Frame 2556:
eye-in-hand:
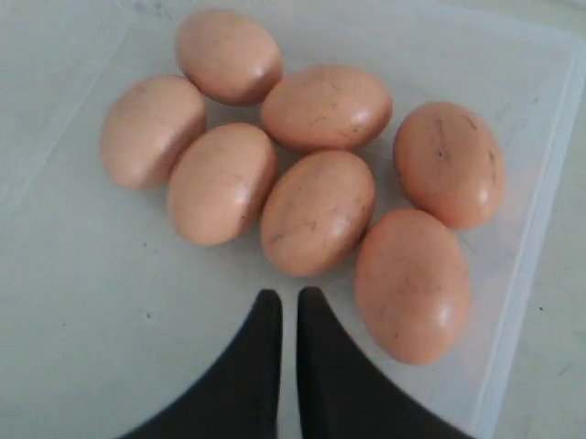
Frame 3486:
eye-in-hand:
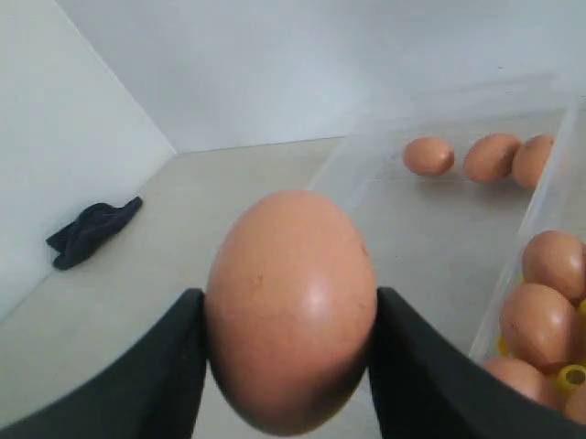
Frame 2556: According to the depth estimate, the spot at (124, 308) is 8.4 inches from the camera.
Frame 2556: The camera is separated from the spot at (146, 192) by 9.2 inches.
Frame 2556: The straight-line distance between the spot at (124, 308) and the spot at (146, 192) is 2.3 inches.
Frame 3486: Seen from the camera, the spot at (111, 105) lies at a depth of 39.1 inches.
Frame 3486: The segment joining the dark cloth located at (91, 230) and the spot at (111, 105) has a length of 11.2 inches.
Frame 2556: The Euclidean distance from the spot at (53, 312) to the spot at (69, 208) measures 2.1 inches.
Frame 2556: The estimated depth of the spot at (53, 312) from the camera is 8.5 inches.
